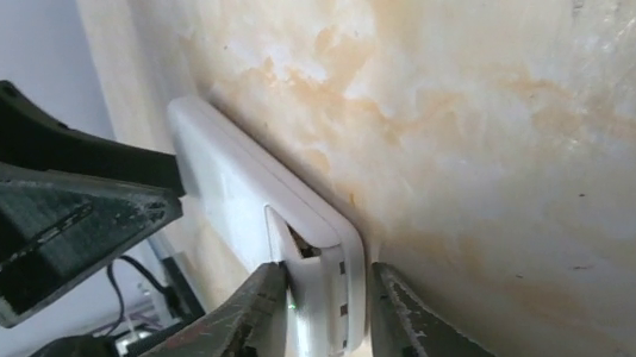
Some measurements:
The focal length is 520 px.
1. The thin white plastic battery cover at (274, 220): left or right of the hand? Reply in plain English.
With the gripper as reference, the thin white plastic battery cover at (274, 220) sits to the left.
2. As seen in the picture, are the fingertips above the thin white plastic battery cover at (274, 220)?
No.
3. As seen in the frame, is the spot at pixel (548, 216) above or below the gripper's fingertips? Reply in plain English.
The spot at pixel (548, 216) appears above the gripper's fingertips in the frame.
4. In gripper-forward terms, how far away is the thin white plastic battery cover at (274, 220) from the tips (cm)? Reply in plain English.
The gripper's remaining advance to be level with the thin white plastic battery cover at (274, 220) is 1.7cm.
